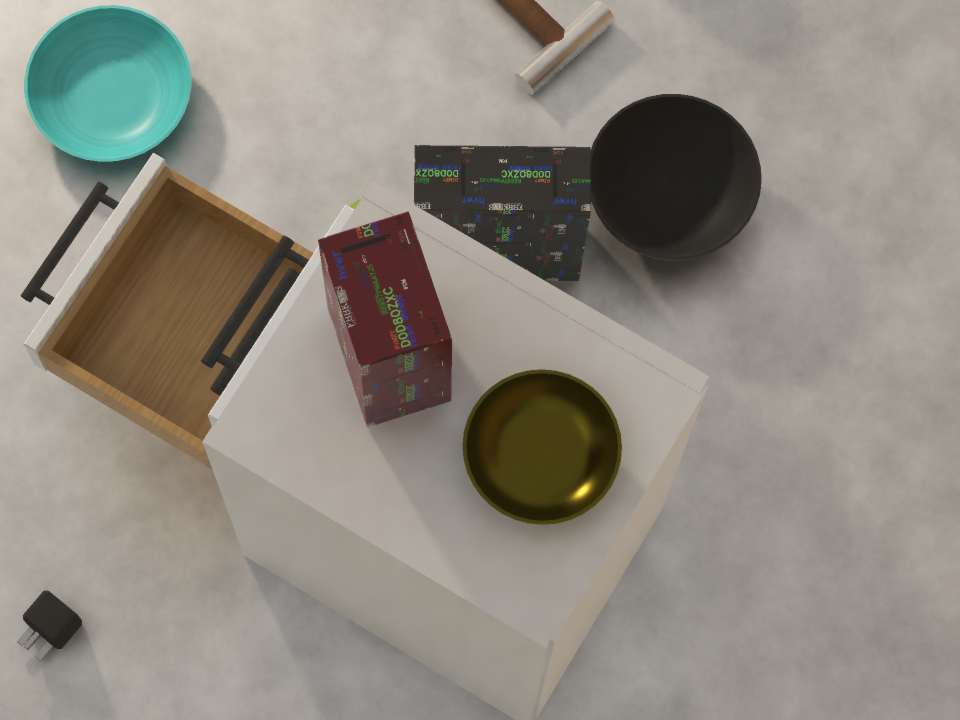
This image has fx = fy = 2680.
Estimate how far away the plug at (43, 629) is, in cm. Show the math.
True size ≈ 5.4 cm
Endpoints: (27, 649), (65, 604)
Apparent size = √((65 − 27)² + (649 − 604)²) = 59 px
Depth = focal length × true size / apparent size = 2680 × 5.4 / 59 = 245.3 cm
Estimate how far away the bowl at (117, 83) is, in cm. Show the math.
True size ≈ 15.8 cm
Endpoints: (24, 83), (190, 83)
Apparent size = 190 − 24 = 166 px
Depth = focal length × true size / apparent size = 2680 × 15.8 / 166 = 255.1 cm
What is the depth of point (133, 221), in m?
2.303
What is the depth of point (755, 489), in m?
2.499
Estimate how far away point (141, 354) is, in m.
2.327
